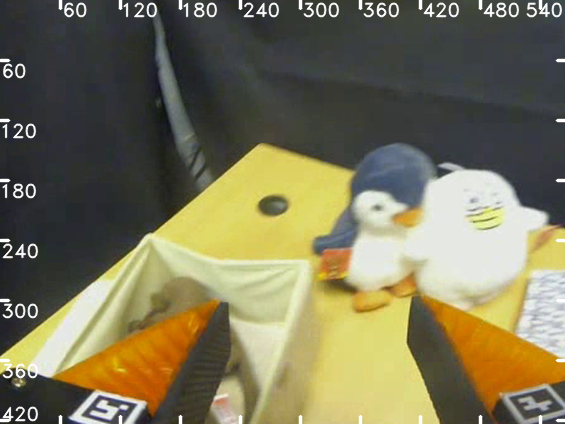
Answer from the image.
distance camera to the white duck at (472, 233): 0.425 m.
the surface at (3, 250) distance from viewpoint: 0.781 m.
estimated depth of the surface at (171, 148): 1.074 m.
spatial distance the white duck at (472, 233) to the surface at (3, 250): 0.931 m.
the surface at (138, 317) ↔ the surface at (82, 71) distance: 0.636 m.
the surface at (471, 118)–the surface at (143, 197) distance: 0.827 m.
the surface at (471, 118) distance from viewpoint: 0.615 m.
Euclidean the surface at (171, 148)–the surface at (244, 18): 0.480 m.
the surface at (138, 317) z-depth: 0.440 m.
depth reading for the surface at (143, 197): 1.050 m.
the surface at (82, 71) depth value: 0.762 m.
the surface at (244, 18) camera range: 0.727 m.
